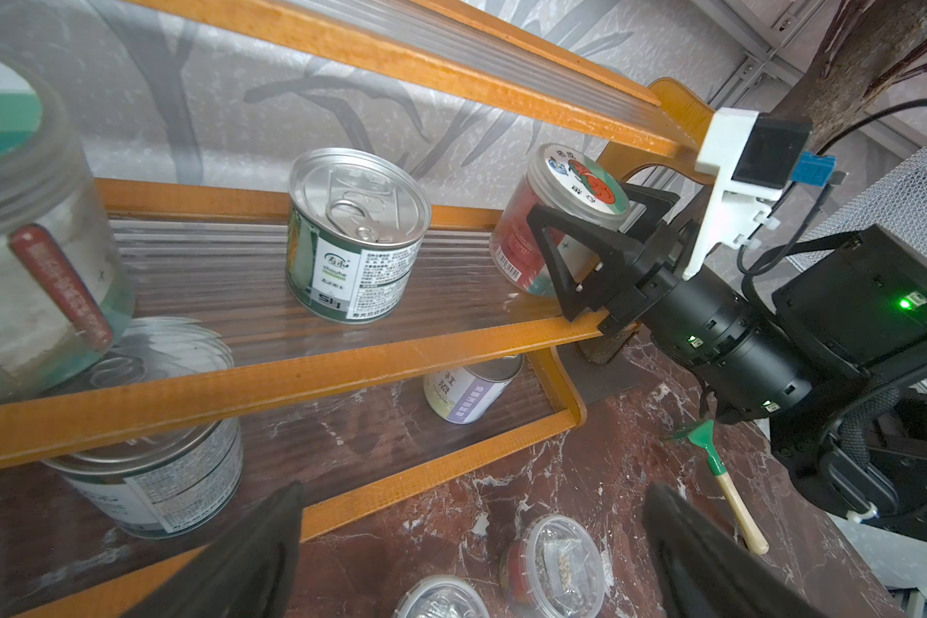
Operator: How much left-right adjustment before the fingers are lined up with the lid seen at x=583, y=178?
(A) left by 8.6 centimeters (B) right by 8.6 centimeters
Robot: B
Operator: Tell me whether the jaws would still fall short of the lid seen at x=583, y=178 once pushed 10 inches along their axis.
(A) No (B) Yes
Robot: A
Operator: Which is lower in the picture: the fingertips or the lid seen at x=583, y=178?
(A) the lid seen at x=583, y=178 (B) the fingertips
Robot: B
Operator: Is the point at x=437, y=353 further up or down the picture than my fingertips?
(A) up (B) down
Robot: A
